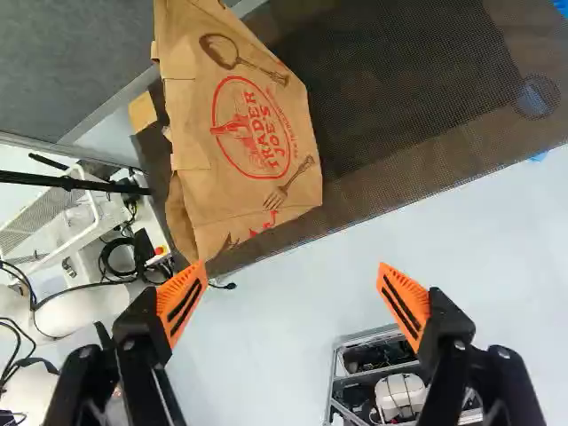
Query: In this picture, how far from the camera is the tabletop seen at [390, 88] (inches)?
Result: 19.0 in.
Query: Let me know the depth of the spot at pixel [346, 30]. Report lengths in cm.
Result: 50.1 cm.
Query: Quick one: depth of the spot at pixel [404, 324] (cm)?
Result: 13.7 cm.
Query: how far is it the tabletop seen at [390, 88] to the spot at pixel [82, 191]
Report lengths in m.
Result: 1.052 m.
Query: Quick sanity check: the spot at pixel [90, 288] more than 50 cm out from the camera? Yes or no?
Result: Yes.
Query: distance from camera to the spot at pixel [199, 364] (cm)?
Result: 143.5 cm.
